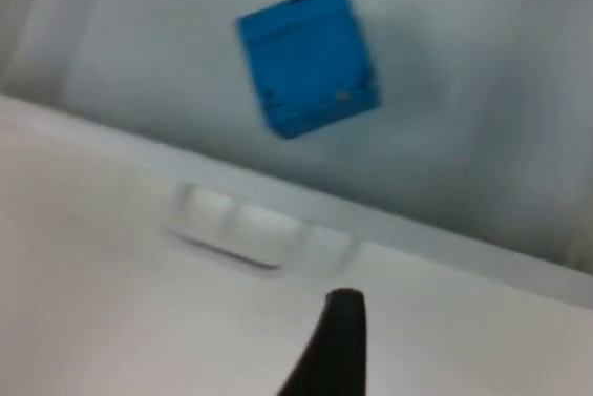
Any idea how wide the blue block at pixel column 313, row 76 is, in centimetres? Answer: It's about 5.1 centimetres across.
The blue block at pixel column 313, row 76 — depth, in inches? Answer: Close to 10.8 inches.
